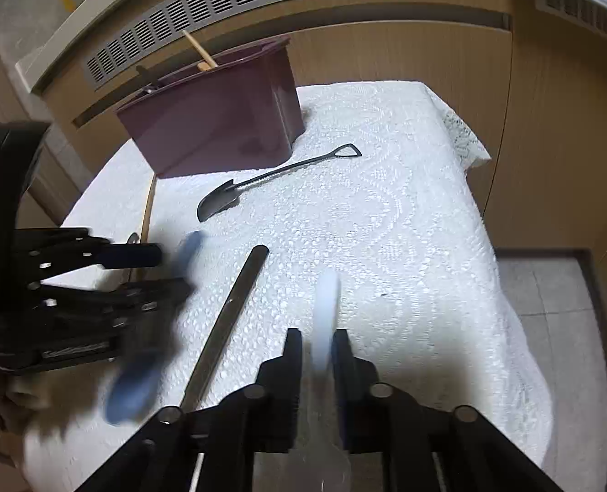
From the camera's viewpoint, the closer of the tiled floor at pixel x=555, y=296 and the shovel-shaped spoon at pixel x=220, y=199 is the shovel-shaped spoon.
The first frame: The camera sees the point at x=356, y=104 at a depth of 30.3 centimetres.
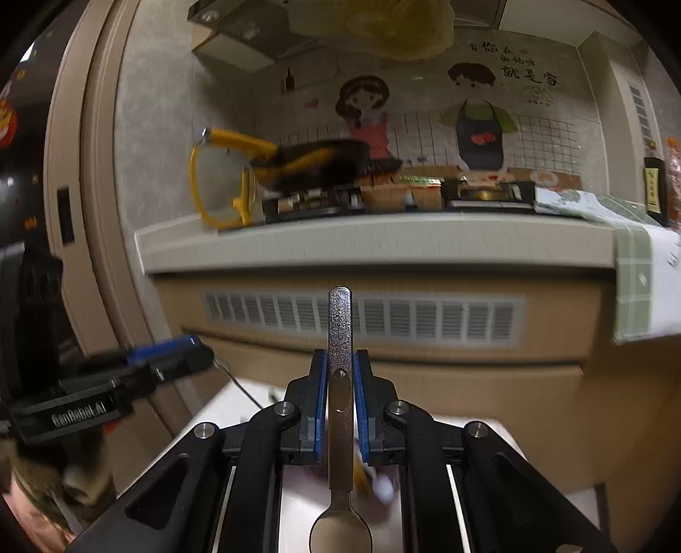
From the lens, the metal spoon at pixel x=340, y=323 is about 12.6 centimetres away.
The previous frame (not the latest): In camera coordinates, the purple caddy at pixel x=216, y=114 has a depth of 21.4 centimetres.
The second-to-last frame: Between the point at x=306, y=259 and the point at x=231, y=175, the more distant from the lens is the point at x=231, y=175.
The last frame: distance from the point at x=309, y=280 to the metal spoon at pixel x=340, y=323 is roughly 28.0 centimetres
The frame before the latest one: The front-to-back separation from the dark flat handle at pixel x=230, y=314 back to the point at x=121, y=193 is 16.2 centimetres.
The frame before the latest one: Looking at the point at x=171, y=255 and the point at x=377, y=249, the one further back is the point at x=171, y=255.
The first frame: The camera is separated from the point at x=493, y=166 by 41.8 centimetres.
